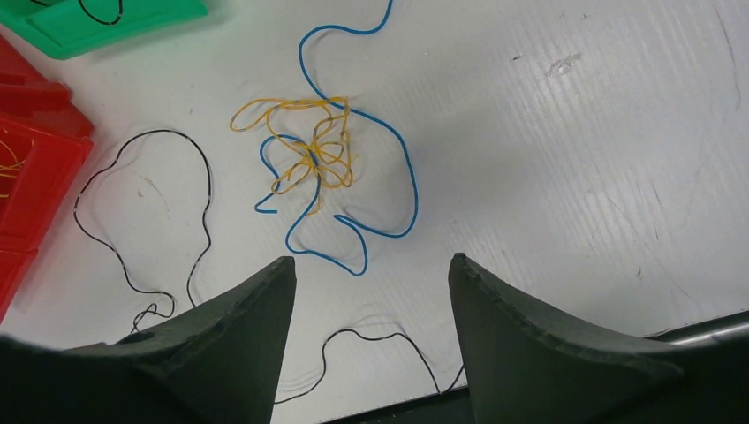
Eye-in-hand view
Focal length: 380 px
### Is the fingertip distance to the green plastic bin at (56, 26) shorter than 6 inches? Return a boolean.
false

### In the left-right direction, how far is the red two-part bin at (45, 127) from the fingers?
left: 8 inches

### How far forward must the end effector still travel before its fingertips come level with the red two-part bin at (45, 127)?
roughly 5 inches

